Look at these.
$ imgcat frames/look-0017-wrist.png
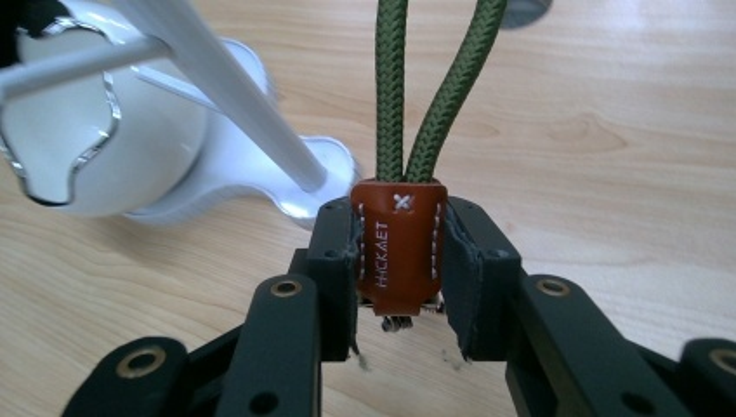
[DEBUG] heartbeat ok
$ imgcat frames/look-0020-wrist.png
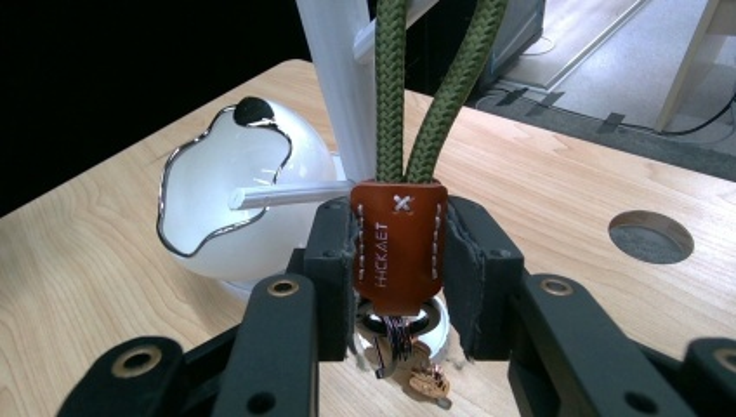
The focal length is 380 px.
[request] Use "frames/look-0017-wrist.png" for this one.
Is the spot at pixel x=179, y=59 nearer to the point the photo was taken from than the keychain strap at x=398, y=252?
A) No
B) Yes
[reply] A) No
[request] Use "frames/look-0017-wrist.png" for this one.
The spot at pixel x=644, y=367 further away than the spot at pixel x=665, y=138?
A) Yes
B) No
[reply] B) No
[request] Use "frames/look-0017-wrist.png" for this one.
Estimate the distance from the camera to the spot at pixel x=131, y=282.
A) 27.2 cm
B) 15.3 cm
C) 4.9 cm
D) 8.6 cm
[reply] A) 27.2 cm
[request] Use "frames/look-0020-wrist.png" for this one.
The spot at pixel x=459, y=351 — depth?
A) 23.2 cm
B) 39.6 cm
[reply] A) 23.2 cm
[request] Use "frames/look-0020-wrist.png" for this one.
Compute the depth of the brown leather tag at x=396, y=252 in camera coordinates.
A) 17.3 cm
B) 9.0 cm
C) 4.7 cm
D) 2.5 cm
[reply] B) 9.0 cm
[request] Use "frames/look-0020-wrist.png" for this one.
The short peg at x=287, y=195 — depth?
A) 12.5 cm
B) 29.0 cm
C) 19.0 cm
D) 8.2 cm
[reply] A) 12.5 cm
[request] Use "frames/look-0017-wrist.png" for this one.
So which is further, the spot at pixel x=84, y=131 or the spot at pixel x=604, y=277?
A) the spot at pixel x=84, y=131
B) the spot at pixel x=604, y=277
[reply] A) the spot at pixel x=84, y=131
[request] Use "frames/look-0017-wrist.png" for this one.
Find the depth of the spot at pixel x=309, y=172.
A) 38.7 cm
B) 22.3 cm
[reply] B) 22.3 cm
